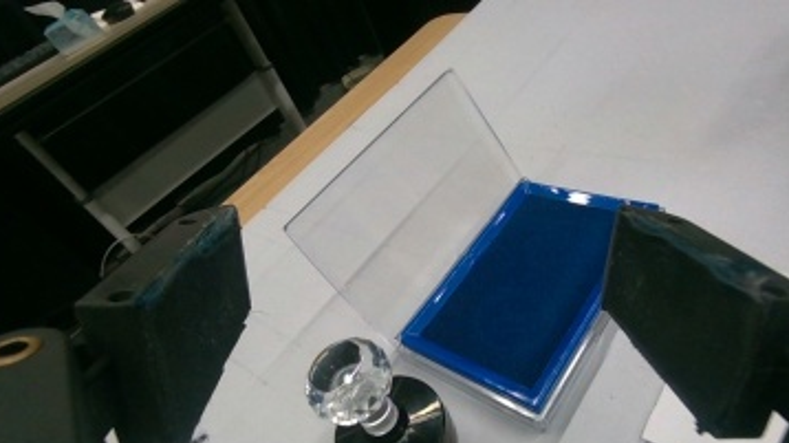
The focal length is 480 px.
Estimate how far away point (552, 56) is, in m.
0.432
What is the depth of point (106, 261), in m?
1.511
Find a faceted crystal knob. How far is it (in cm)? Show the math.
Pixel: (351, 369)
Endpoints: (351, 338), (351, 424)
Apparent size = 424 − 338 = 86 px
Actual size ≈ 3.2 cm
Distance = focal length × actual size ÷ apparent size = 480 × 3.2 ÷ 86 = 17.9 cm
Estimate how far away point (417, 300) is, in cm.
27.1
